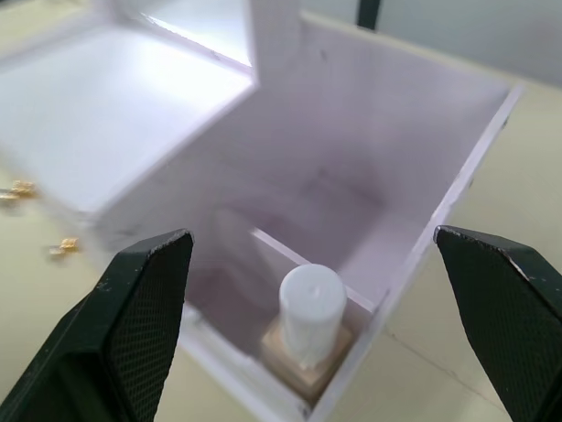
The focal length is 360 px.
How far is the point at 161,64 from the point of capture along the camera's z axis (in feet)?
0.762

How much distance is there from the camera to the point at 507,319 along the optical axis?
0.071 m

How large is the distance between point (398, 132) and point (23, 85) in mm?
236

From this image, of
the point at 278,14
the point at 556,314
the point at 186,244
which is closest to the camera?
the point at 556,314

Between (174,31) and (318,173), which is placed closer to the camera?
(174,31)

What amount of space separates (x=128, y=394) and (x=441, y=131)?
21.1 cm

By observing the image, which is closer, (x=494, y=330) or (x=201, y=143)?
(x=494, y=330)

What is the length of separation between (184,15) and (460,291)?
0.887ft

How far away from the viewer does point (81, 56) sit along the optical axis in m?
0.241

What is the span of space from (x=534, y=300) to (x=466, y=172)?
0.361ft

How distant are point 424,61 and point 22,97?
0.234m

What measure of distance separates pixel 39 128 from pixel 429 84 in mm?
217

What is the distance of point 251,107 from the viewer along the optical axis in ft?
0.648

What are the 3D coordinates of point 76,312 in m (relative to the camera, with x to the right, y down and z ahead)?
(-0.035, 0.017, 0.061)

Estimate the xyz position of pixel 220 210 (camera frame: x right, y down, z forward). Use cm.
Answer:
(-3.6, -0.1, 21.1)

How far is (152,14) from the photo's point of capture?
274 millimetres

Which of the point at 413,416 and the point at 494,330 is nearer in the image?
the point at 494,330

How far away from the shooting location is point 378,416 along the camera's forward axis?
20.5 cm

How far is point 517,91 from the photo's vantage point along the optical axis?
0.187m

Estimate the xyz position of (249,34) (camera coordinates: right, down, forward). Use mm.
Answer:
(-15, -84, 170)

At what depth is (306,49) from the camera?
0.685 ft

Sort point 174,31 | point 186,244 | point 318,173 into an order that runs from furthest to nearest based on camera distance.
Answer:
point 318,173 > point 174,31 > point 186,244

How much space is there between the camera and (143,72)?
0.742 feet
